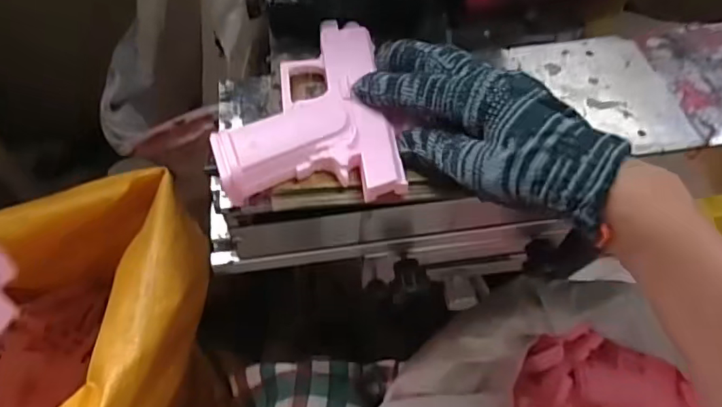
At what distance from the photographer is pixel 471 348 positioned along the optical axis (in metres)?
0.446

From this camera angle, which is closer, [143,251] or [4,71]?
[143,251]

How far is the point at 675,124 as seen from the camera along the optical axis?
1.137 ft

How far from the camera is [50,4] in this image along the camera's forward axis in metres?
1.111

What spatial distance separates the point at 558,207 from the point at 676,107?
170 millimetres

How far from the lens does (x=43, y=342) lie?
79.1 centimetres

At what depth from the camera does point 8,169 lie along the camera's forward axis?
117.4 cm

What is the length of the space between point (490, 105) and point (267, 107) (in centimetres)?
15.9

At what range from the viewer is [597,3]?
0.426m

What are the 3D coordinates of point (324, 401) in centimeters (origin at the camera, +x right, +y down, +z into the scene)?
(-3.6, 18.7, 50.4)

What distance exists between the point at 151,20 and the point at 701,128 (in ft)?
2.271

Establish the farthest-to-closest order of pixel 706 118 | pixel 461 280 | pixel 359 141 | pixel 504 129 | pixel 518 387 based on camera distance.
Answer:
1. pixel 518 387
2. pixel 461 280
3. pixel 706 118
4. pixel 359 141
5. pixel 504 129

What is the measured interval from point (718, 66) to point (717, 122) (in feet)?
0.190

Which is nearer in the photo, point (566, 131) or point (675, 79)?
point (566, 131)

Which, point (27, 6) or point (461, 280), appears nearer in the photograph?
point (461, 280)

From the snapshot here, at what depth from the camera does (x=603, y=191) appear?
0.778 feet

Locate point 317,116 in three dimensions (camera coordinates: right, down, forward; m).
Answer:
(-0.027, -0.052, 0.302)

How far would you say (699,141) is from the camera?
33.9 centimetres

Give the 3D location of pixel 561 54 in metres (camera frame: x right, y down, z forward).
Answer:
(0.144, -0.110, 0.382)

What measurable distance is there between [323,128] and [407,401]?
0.872 ft

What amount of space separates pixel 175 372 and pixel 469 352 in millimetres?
259

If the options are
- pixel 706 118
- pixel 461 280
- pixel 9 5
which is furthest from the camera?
pixel 9 5

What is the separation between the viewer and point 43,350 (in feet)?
2.600
